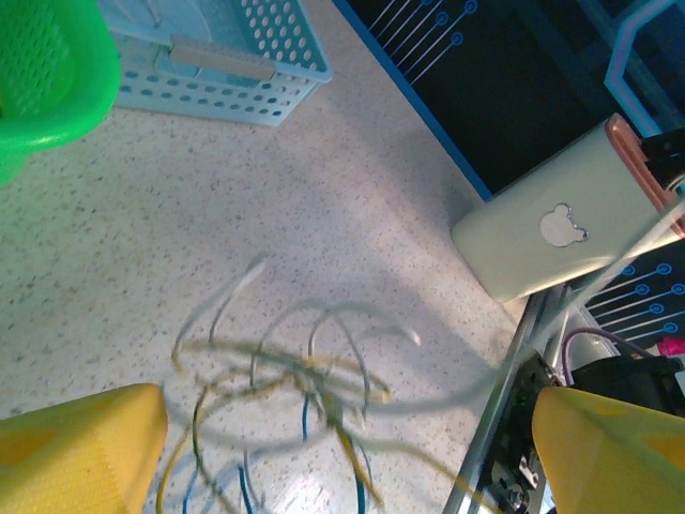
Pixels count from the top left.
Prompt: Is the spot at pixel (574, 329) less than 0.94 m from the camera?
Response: yes

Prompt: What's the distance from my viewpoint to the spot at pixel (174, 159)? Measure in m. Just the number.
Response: 0.326

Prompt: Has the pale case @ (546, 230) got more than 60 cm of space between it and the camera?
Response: no

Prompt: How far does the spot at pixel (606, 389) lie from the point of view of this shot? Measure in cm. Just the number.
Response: 35.0

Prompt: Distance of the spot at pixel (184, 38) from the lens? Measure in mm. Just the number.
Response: 270

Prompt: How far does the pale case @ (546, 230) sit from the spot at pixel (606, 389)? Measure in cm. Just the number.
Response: 17.1

